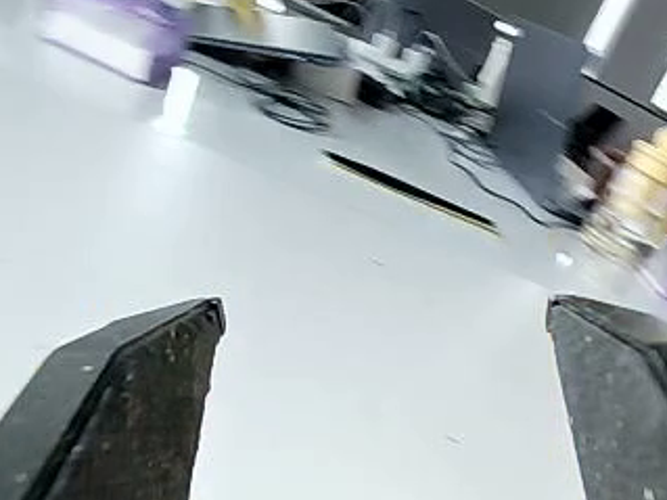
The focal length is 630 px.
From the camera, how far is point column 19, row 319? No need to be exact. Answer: Along the camera's viewing axis, point column 19, row 319 is 277 mm out.
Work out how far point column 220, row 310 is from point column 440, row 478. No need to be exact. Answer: Straight-line distance, point column 220, row 310 to point column 440, row 478: 233 mm.
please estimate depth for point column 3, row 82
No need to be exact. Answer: The distance from the camera to point column 3, row 82 comes out to 479 mm.
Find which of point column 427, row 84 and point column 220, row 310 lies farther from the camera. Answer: Of point column 427, row 84 and point column 220, row 310, the more remote from the camera is point column 427, row 84.
